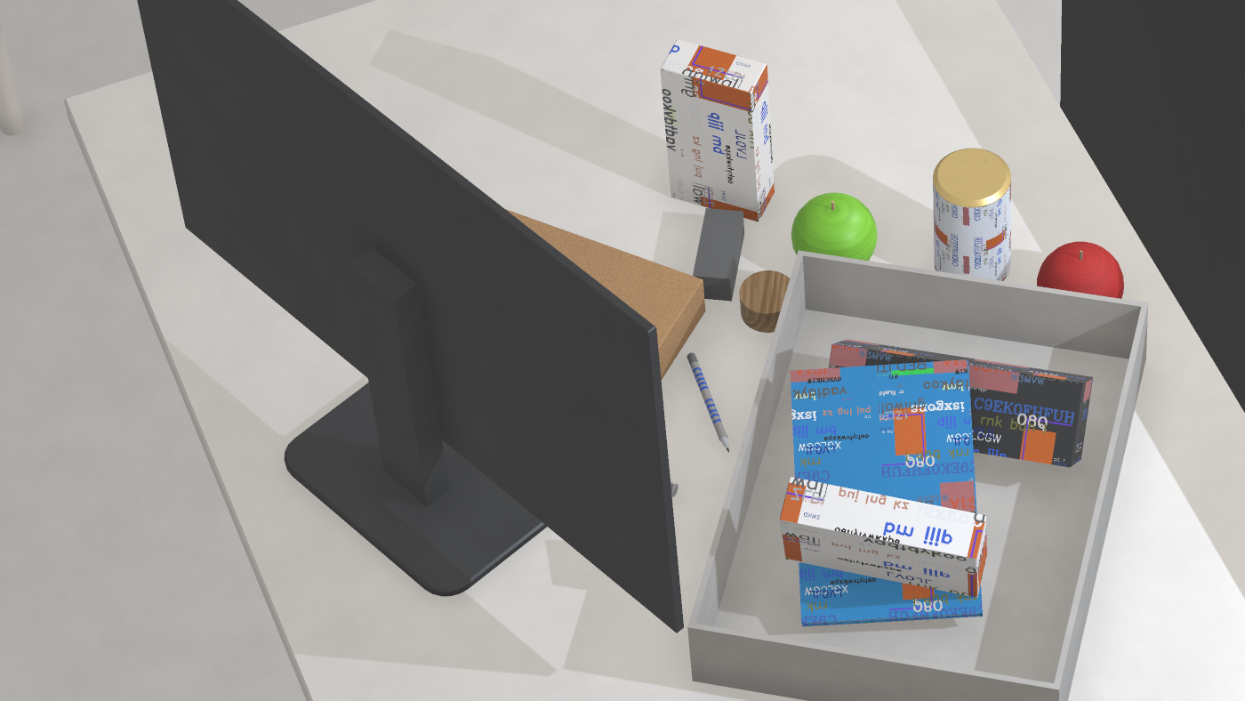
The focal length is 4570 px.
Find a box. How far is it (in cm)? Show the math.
Position in the image: (718, 129)
Endpoints: (665, 133), (770, 127)
Span in pixels = sqrt((770 - 665)^2 + (133 - 127)^2) = 105 px
Actual span: about 9.3 cm
Depth = focal length * actual span / span in pixels = 4570 * 9.3 / 105 = 404.8 cm
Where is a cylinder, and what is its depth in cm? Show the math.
Position in the image: (763, 299)
Endpoints: (752, 327), (768, 271)
Span in pixels = sqrt((768 - 752)^2 + (327 - 271)^2) = 58 px
Actual span: about 5.2 cm
Depth = focal length * actual span / span in pixels = 4570 * 5.2 / 58 = 409.7 cm
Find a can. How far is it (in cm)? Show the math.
Position in the image: (972, 214)
Endpoints: (971, 149), (971, 276)
Span in pixels = 276 - 149 = 127 px
Actual span: about 11.2 cm
Depth = focal length * actual span / span in pixels = 4570 * 11.2 / 127 = 403.0 cm
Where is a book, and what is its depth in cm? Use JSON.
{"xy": [888, 455], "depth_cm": 372.7}
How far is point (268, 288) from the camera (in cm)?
387.3
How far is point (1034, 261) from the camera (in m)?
3.952
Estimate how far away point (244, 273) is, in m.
3.895
